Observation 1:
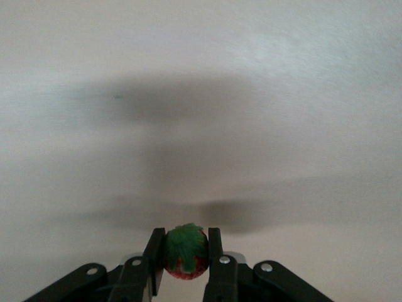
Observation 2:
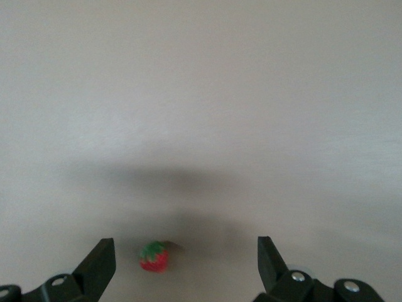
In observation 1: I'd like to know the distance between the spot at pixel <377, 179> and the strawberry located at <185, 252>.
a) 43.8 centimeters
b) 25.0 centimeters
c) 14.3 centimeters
c)
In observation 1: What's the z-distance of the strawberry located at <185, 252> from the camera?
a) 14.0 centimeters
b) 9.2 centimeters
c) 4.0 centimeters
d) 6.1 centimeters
a)
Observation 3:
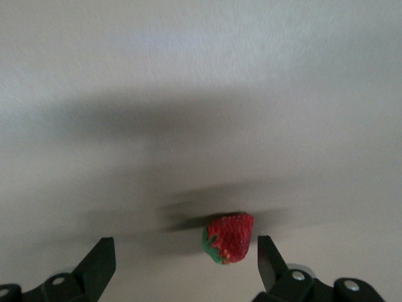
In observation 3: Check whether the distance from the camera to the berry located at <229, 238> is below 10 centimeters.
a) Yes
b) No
b)
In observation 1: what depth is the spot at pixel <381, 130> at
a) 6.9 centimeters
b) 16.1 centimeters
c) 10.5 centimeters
b)
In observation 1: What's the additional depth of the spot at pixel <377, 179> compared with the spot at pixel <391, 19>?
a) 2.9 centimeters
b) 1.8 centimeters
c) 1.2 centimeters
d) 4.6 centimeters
a)
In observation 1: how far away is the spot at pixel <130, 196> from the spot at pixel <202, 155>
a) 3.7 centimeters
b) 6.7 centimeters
b)
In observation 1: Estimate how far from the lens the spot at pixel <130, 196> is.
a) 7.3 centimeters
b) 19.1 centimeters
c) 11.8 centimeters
b)
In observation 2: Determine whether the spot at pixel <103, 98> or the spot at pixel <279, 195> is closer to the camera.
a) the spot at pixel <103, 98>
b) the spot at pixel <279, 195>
b)
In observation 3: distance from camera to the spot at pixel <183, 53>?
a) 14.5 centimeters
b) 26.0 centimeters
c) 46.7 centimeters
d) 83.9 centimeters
a)
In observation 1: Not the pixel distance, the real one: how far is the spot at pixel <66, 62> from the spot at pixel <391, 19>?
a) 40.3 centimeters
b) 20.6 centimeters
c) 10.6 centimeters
b)
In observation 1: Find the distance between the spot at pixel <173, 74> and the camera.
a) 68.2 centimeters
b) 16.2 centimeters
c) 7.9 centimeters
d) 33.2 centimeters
b)
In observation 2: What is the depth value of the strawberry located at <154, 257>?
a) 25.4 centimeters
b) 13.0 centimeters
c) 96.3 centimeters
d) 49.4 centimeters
a)
